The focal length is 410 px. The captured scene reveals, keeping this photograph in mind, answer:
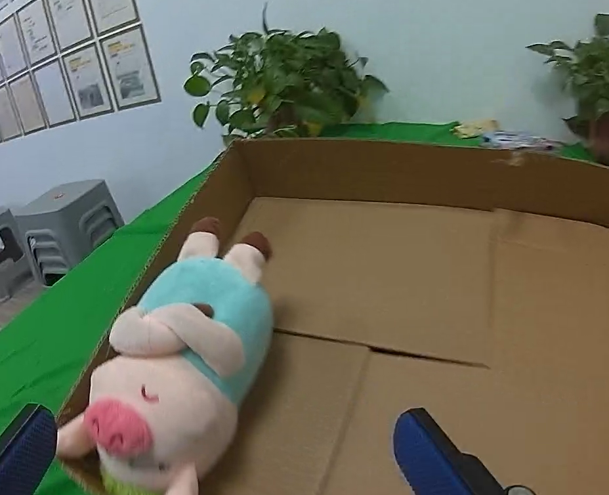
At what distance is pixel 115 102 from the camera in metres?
1.50

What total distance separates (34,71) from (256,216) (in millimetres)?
1813

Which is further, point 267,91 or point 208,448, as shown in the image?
point 267,91

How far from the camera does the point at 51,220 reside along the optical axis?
121.6cm

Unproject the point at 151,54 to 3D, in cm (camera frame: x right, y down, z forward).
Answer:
(-54.4, -75.5, 133.9)

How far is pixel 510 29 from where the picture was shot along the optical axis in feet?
3.13

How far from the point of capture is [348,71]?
3.611 ft

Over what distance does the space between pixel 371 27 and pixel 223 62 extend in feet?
1.52

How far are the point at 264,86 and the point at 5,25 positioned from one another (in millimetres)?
1549

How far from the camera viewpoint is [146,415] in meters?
0.19

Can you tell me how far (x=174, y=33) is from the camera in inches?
49.91

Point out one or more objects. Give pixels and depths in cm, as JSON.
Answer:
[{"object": "pig toy", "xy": [175, 367], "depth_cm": 21.1}]

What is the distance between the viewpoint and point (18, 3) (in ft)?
4.25

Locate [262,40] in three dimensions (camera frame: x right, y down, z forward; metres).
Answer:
(-0.100, -0.630, 1.107)

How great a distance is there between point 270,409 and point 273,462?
0.134ft

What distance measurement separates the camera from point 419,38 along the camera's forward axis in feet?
3.52

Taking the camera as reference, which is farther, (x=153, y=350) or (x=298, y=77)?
(x=298, y=77)

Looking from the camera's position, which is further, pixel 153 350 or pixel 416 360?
pixel 416 360
